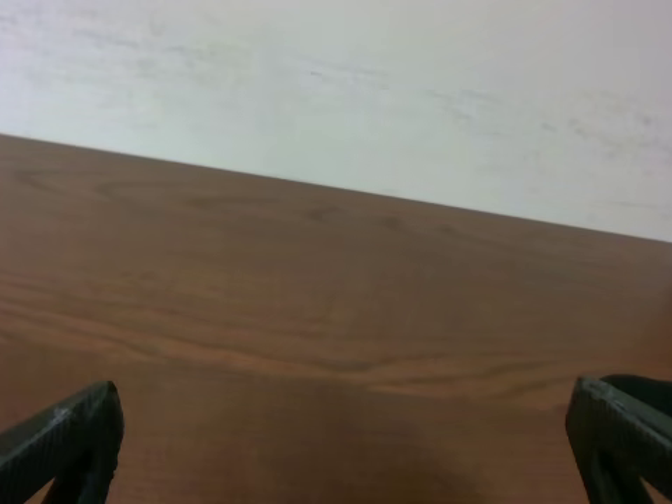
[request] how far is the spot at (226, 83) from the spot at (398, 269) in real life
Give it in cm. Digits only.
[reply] 30.7
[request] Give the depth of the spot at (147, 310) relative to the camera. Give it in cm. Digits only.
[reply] 35.2
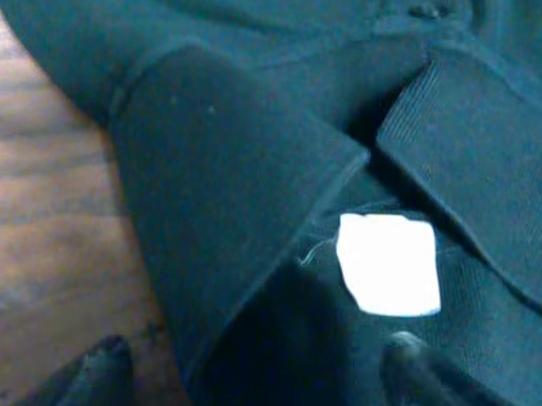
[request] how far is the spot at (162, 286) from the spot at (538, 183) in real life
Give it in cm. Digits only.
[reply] 11.7
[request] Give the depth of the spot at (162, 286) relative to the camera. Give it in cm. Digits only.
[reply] 9.4
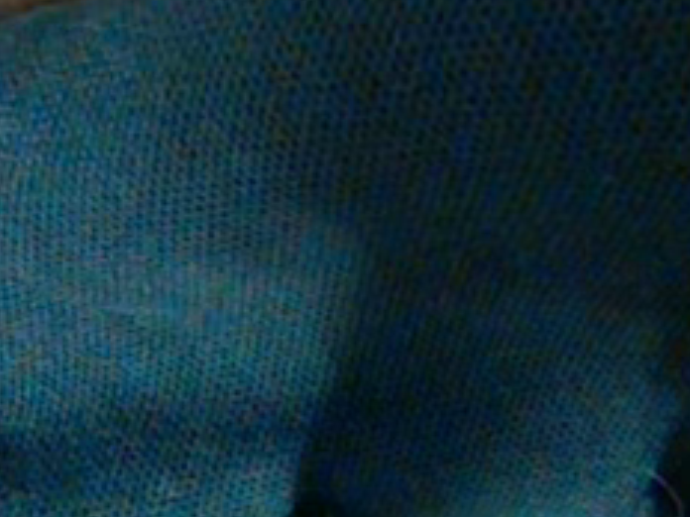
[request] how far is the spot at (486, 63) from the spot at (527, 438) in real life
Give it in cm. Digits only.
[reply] 3.7
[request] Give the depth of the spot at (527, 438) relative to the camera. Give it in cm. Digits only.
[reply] 9.0
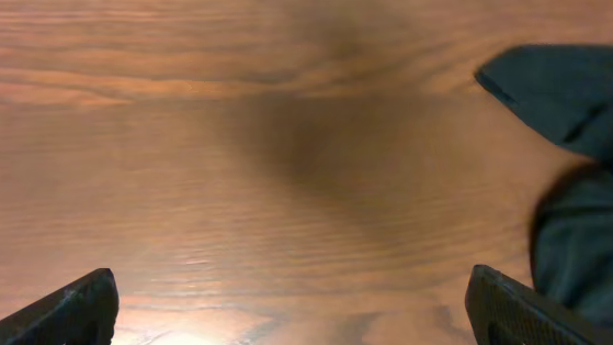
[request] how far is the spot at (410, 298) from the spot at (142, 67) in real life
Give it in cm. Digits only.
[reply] 29.2
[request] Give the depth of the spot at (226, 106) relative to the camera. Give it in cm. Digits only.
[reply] 29.8
